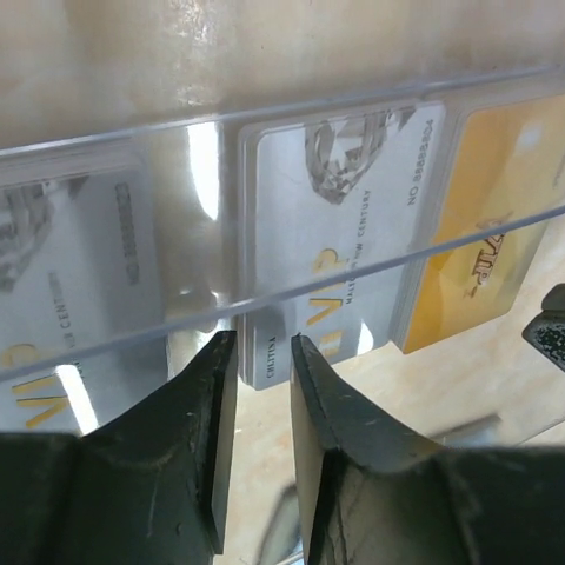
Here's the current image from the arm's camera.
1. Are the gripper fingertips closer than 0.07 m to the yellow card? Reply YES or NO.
NO
